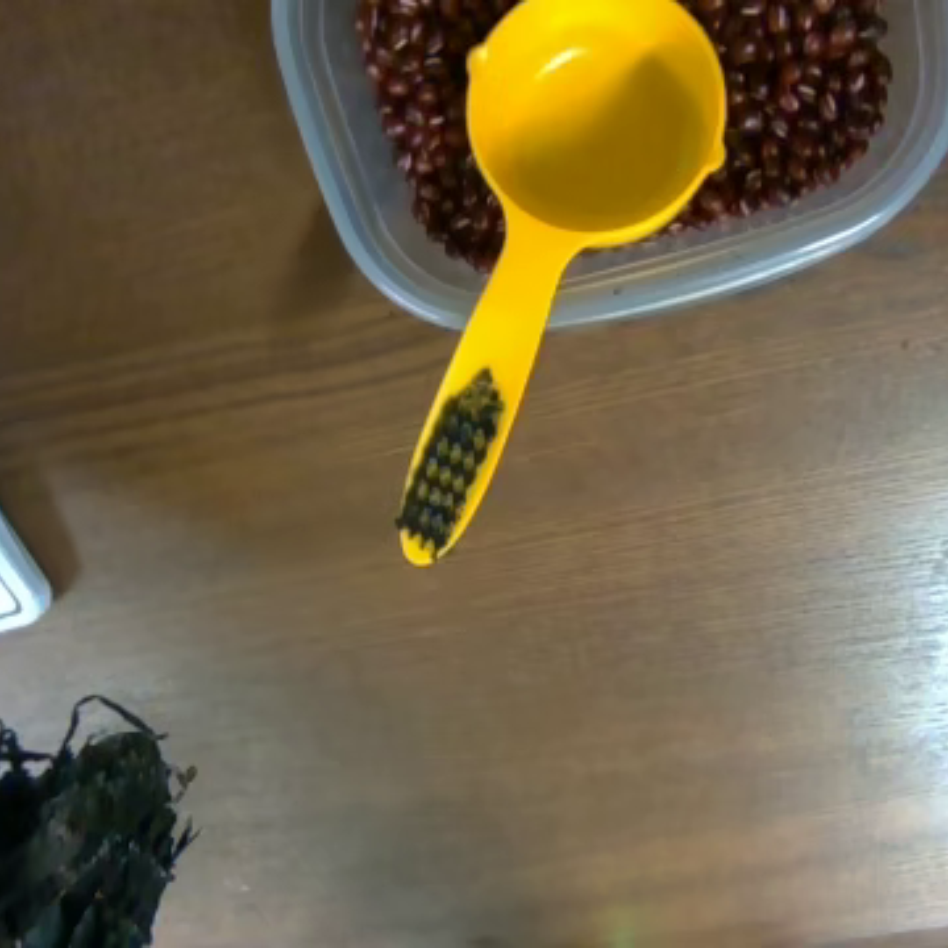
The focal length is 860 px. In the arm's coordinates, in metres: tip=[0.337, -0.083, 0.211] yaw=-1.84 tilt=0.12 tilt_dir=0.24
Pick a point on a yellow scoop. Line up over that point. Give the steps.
Yellow scoop: pixel (596, 69)
Where the gripper would land: (626, 374)
Error right in the image ≈ -0.009 m
Error up in the image ≈ 0.091 m
Image right, in the arm's axes = (cos(yaw), sin(yaw)) = (cos(-1.84), sin(-1.84)) = (-0.266, -0.964)
Image up, in the arm's axes = (-sin(yaw), cos(yaw)) = (0.964, -0.266)
Move = error right × image right + error up × image up = -0.009 × (-0.266, -0.964) + 0.091 × (0.964, -0.266) = (0.090, -0.016) m
New position = tip + move = (0.337, -0.083) + (0.090, -0.016) = (0.427, -0.099) m
Length of the move = √(0.090² + (-0.016)²) = 0.091 m
Already lined up (within 0.02 m)? 0.091 ≥ 0.02, so no
